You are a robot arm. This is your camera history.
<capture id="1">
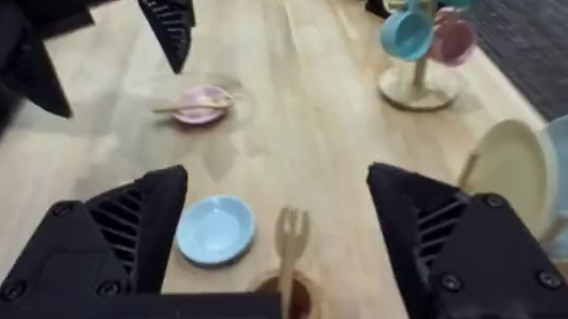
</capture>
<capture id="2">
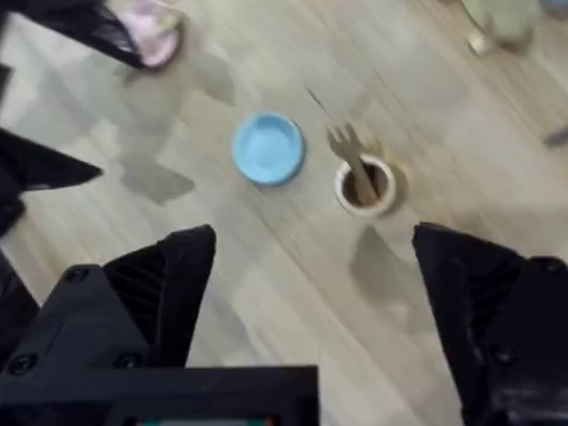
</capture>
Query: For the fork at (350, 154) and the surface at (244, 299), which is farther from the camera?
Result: The surface at (244, 299).
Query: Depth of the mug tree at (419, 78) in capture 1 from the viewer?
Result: 0.509 metres.
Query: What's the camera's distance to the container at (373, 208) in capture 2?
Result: 0.395 metres.
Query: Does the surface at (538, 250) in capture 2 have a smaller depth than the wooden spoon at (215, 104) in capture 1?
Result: Yes.
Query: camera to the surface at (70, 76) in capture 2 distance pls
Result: 0.565 metres.
